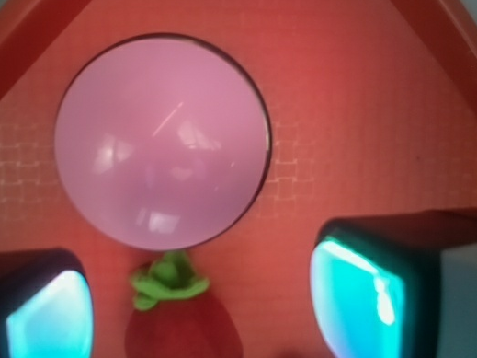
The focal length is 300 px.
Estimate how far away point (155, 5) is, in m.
0.126
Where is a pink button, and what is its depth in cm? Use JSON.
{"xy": [162, 136], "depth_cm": 9.9}
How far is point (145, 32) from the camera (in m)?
0.127
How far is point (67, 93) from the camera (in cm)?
9.8
